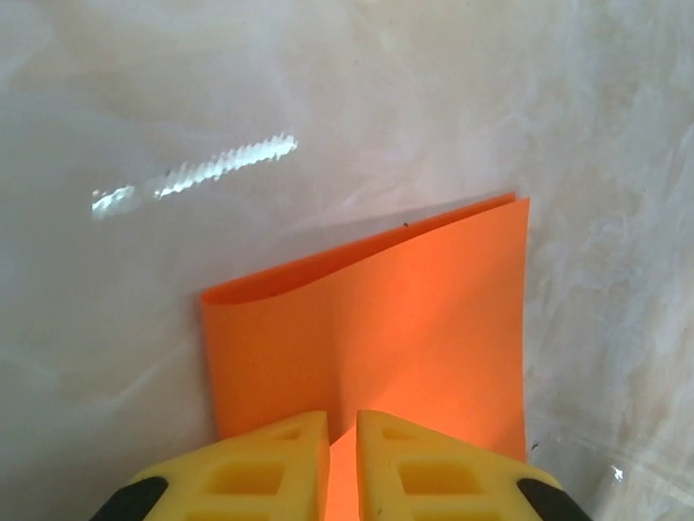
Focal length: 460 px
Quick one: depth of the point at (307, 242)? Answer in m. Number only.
0.087
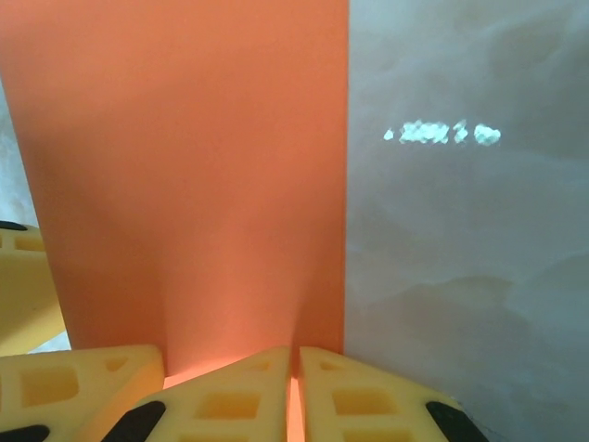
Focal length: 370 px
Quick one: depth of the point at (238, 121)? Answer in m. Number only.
0.076
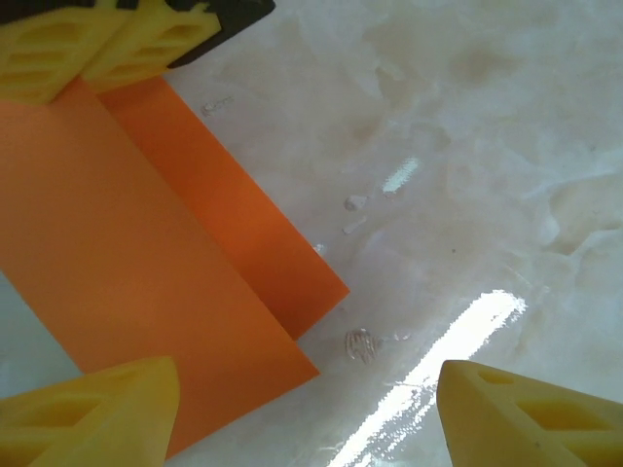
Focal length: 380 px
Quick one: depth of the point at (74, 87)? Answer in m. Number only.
0.099
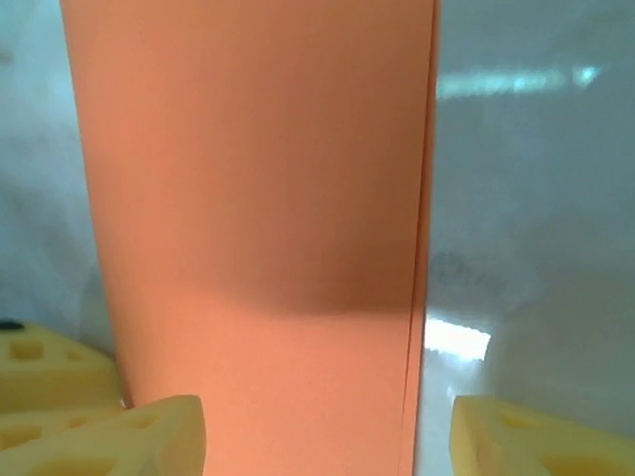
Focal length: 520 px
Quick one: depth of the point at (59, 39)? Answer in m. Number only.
0.133
